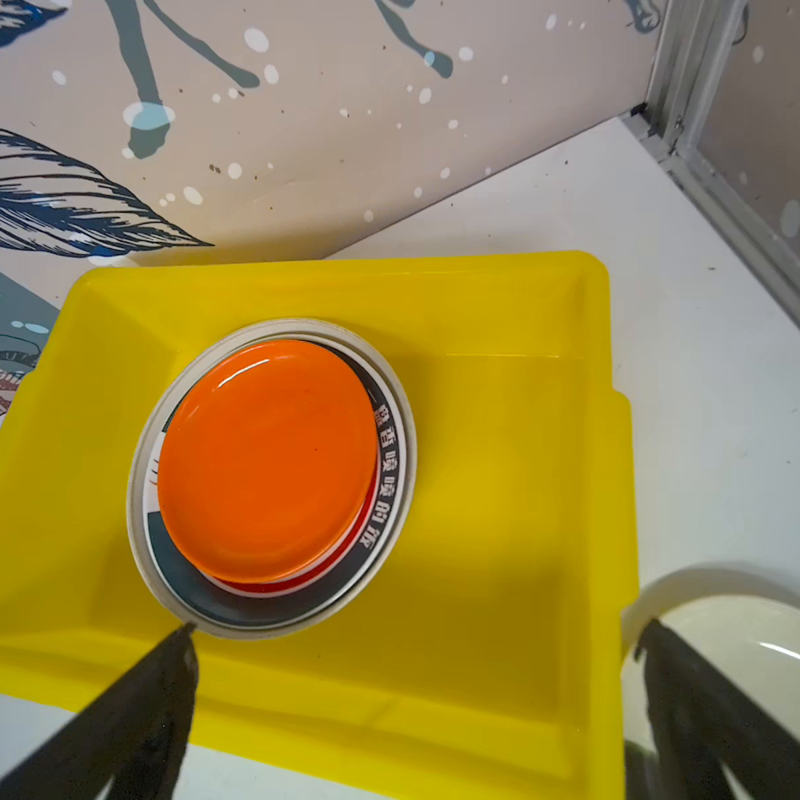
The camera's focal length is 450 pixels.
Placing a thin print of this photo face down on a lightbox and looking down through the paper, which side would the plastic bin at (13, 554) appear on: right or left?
right

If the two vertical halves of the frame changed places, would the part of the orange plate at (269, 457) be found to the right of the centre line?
yes

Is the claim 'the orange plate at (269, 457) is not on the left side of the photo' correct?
no

